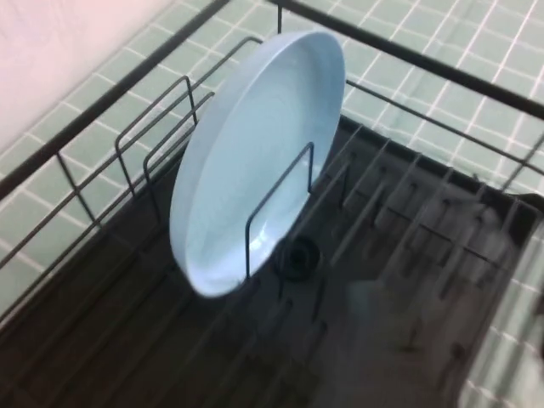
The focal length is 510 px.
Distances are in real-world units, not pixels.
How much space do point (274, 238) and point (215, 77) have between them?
0.739ft

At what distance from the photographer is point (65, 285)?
415 mm

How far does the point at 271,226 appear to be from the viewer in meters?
0.426

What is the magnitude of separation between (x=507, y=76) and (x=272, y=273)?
329 mm

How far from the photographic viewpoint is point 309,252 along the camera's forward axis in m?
0.425

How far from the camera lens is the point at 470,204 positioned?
45.0 cm

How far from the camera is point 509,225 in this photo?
1.433 ft

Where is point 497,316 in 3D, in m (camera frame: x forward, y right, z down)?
(0.399, 0.177, 0.081)

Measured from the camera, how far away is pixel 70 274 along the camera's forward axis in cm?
42.0

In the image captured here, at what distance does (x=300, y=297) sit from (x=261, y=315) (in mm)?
34

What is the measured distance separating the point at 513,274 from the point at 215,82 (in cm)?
34.6

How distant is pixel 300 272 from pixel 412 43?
31.0cm

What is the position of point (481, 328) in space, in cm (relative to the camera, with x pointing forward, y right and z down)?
(39.2, 16.2, 8.9)

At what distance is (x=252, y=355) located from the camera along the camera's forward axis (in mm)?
381

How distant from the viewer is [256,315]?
0.395 meters

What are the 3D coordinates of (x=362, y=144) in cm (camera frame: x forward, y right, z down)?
(49.3, 9.2, -6.4)

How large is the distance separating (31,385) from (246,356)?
0.156m

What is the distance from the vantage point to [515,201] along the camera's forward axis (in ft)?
1.467
